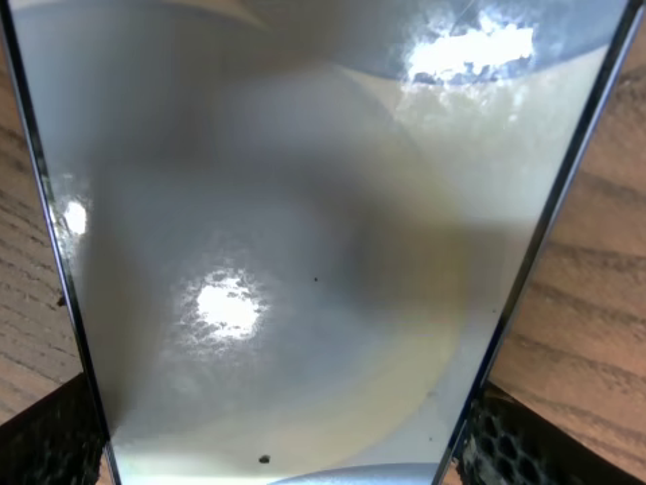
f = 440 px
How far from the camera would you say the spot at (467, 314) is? 0.078 m
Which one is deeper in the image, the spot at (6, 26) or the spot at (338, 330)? the spot at (338, 330)
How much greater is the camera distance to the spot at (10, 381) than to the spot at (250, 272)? 0.022 m
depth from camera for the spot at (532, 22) 0.058 m
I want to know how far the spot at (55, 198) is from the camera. 0.065 m
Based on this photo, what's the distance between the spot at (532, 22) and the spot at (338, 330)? 0.054 m
